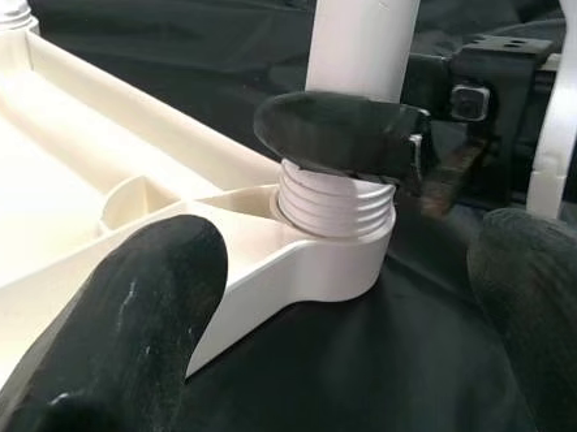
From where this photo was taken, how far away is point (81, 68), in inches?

12.8in

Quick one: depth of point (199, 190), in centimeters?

26.3cm

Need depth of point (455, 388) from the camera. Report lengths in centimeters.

19.3cm

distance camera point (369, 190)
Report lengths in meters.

0.204m

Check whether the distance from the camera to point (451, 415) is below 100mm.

no

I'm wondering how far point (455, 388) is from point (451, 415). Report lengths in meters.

0.011m

